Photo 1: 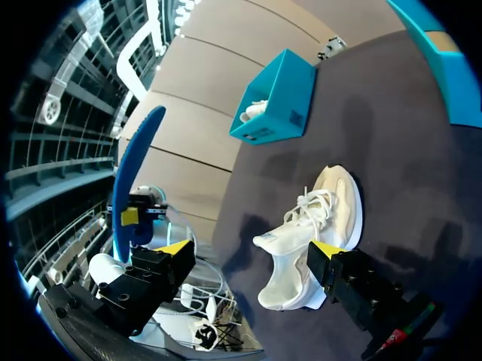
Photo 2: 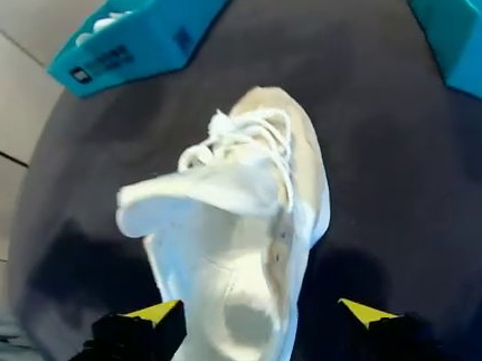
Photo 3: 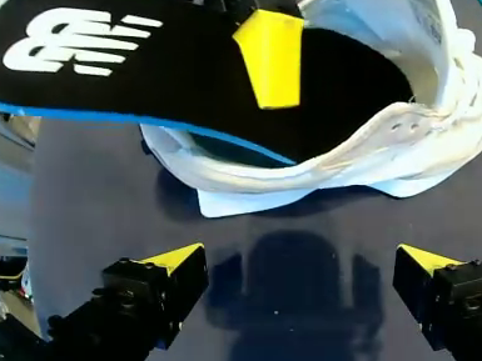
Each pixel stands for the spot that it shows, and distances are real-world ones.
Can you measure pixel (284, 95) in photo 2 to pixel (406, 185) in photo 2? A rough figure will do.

about 15 centimetres

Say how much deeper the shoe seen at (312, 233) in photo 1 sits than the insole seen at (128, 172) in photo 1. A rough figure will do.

about 5 centimetres

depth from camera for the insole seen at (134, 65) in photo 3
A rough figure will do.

about 7 centimetres

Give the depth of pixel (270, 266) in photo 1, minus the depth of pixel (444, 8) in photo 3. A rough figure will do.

35 centimetres

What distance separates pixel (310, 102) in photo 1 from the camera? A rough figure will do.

about 44 centimetres

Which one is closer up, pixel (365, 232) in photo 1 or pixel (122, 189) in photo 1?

pixel (122, 189) in photo 1

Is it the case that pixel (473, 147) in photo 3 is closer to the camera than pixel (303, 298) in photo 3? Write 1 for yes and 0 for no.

1

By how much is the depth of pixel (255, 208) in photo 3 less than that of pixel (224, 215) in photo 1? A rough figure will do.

69 centimetres

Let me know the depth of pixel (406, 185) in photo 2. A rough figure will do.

about 20 centimetres

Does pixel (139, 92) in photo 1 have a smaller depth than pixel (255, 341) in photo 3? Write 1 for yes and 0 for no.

0

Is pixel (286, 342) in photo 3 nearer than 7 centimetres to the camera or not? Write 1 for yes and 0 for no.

0

